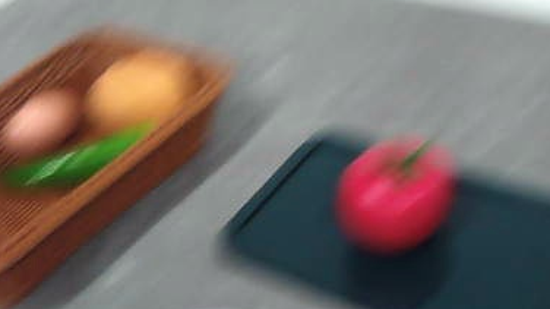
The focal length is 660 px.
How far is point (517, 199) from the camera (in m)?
0.533
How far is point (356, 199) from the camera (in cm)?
47.0
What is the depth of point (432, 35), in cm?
72.4
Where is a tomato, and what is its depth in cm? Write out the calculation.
Pixel: (397, 189)
Edge pixels: (337, 195), (452, 195)
Apparent size = 452 - 337 = 115 px
Real size ≈ 8.5 cm
Distance = focal length * real size / apparent size = 660 * 8.5 / 115 = 48.8 cm
